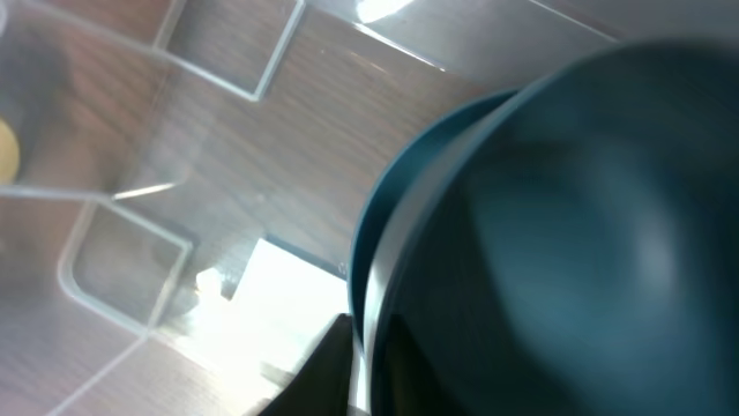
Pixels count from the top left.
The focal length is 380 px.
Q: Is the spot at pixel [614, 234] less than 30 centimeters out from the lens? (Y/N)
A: Y
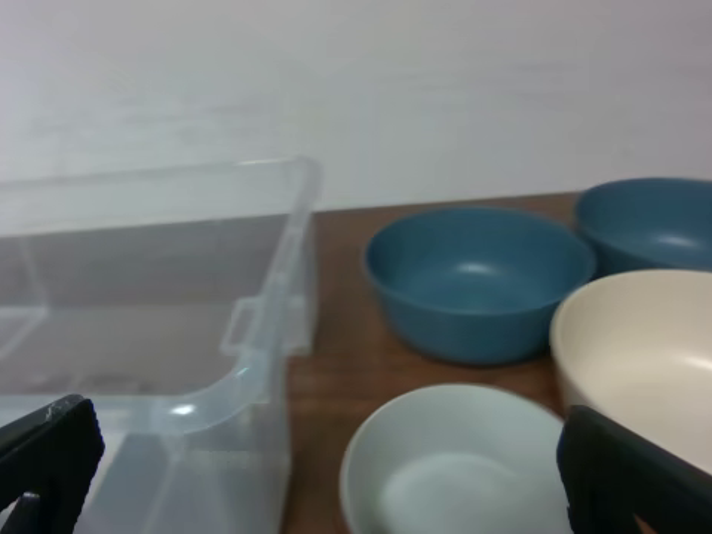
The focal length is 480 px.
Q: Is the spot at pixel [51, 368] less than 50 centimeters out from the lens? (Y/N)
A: Y
